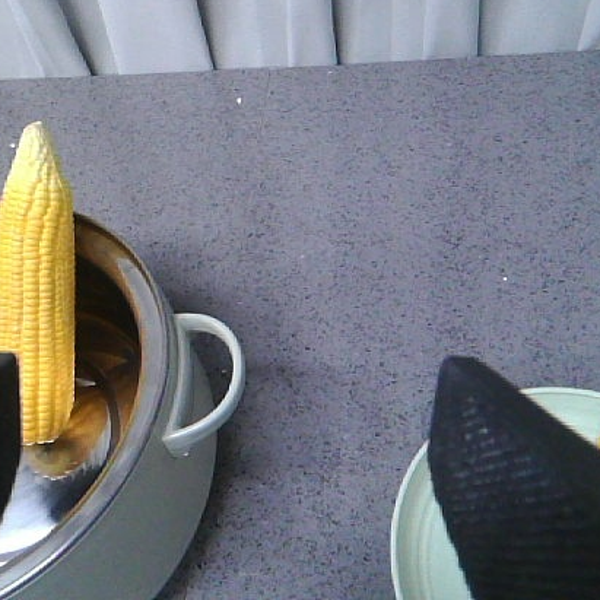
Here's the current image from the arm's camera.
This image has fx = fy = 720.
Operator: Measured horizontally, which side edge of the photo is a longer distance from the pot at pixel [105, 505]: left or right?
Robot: Right
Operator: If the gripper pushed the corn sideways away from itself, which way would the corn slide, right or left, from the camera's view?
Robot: Left
